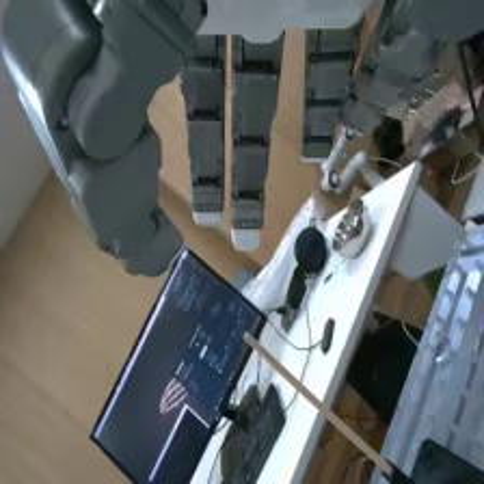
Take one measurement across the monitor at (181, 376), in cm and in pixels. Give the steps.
Physical size ≈ 32.4 cm
Edge pixels: (132, 352), (227, 398)
Apparent size = sqrt((227 - 132)^2 + (398 - 352)^2) = 106 px
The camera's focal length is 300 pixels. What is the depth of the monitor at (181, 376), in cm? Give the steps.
Distance = focal length * physical size / apparent size = 300 * 32.4 / 106 = 91.7 cm
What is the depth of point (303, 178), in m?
2.58
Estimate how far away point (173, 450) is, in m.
0.90
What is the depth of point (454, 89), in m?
1.80
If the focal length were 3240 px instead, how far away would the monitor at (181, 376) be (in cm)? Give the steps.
Distance = focal length * physical size / apparent size = 3240 * 32.4 / 106 = 990.3 cm
